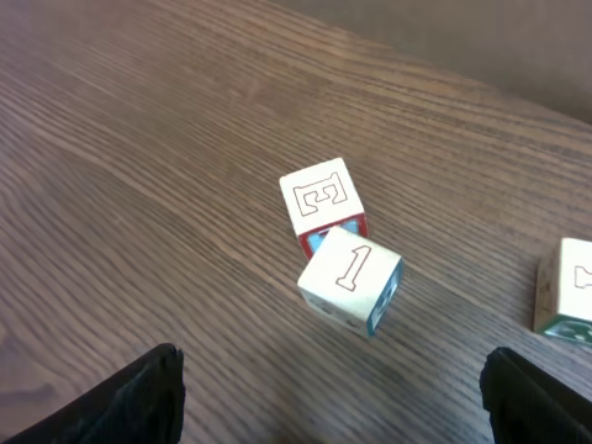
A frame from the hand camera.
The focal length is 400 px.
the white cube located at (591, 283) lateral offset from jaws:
87 millimetres right
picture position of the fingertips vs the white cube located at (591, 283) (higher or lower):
lower
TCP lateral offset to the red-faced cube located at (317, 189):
11 millimetres left
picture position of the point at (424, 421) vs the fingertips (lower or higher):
lower
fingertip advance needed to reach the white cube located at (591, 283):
47 millimetres
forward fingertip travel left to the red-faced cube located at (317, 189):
89 millimetres
